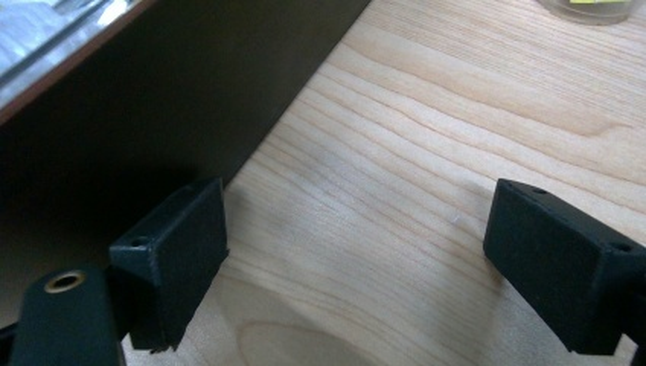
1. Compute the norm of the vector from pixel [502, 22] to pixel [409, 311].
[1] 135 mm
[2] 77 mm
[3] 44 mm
[1] 135 mm
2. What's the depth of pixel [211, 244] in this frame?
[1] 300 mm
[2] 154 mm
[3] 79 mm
[3] 79 mm
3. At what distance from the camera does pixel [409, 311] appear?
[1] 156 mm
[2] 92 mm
[2] 92 mm
